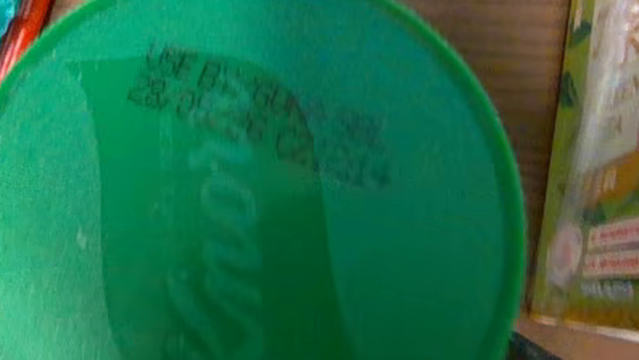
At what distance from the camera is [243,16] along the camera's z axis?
2.54 inches

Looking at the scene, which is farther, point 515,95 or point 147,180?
point 515,95

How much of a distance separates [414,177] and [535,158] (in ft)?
0.312

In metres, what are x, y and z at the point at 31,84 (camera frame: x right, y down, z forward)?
(-0.035, -0.012, 0.059)

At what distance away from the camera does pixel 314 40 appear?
0.212 feet

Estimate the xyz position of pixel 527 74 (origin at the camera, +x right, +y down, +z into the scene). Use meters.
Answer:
(0.056, -0.029, 0.151)

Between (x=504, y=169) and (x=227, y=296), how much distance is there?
36 mm

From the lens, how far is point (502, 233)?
63mm

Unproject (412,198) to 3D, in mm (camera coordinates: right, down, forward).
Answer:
(11, 2, 63)

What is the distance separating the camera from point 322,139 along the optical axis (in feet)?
0.206

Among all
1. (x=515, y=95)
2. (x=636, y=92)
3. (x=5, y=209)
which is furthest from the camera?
(x=515, y=95)

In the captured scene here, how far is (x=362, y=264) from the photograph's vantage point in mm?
61

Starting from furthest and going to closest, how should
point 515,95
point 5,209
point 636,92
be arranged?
1. point 515,95
2. point 636,92
3. point 5,209

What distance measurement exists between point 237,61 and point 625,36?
0.322 ft

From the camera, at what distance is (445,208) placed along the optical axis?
0.063 metres

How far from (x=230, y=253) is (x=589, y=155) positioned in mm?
97

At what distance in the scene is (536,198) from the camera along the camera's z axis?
144 millimetres

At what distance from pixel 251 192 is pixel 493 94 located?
107mm

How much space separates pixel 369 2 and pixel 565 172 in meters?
0.090

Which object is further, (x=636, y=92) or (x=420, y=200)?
(x=636, y=92)

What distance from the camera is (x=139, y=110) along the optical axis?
0.061 metres

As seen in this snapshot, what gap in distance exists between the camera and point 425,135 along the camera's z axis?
0.064m
